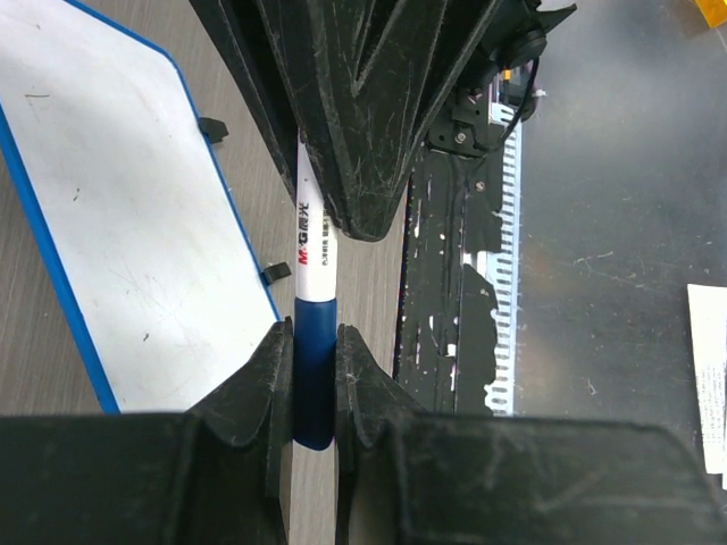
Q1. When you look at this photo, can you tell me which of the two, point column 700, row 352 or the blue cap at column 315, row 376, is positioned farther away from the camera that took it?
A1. point column 700, row 352

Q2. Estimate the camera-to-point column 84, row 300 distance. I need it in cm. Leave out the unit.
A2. 22.2

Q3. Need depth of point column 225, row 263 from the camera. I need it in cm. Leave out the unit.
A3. 36.7

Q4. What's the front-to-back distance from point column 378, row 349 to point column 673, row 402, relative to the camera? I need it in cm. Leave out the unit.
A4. 11.1

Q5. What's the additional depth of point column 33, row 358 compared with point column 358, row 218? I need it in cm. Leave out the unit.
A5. 25.1

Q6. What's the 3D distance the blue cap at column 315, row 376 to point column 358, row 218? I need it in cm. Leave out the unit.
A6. 4.2

